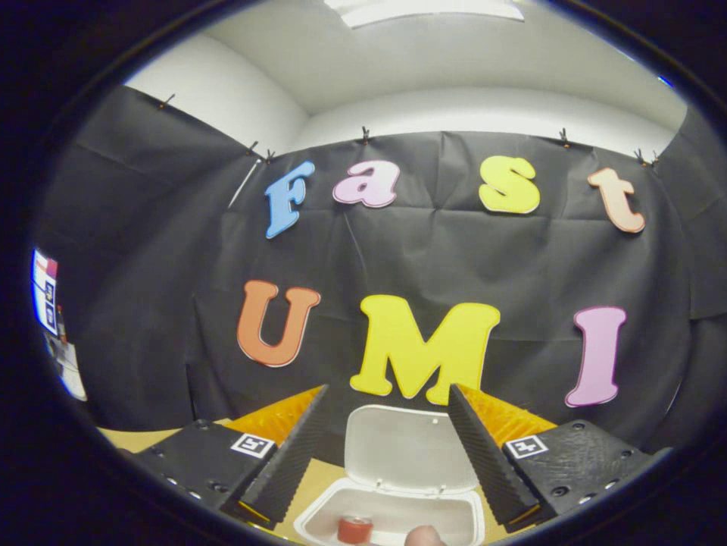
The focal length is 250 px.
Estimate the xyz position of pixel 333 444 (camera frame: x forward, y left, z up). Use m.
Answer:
(0.541, 0.111, -0.566)

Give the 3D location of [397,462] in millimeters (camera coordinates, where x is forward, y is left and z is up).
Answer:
(200, -30, -257)

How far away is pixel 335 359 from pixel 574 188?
92.9 cm

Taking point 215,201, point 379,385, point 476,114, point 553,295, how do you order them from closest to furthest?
point 553,295 < point 379,385 < point 215,201 < point 476,114

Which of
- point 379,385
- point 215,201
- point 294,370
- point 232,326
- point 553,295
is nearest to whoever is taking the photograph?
point 553,295

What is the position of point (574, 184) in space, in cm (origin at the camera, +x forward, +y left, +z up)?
(48.4, -63.8, 32.8)

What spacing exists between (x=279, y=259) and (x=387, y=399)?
60.7 centimetres

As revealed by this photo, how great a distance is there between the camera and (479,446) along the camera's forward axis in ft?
0.230

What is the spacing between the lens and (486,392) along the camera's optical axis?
448 mm

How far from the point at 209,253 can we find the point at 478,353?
1103 millimetres

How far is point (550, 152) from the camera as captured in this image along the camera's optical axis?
54.7 centimetres

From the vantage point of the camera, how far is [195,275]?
0.869 meters

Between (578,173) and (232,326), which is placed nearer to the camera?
(578,173)

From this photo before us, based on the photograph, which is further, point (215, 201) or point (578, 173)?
point (215, 201)

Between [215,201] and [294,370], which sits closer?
[294,370]

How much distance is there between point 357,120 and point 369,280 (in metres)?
1.645

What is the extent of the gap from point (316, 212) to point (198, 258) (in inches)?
23.46

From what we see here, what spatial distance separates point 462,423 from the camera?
0.329 feet

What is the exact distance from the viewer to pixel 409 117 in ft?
4.436

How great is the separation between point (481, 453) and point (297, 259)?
77.2 centimetres

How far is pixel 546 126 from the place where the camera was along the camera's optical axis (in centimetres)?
91.0

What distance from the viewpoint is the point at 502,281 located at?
52.1 cm

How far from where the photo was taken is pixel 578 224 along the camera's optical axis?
0.460m
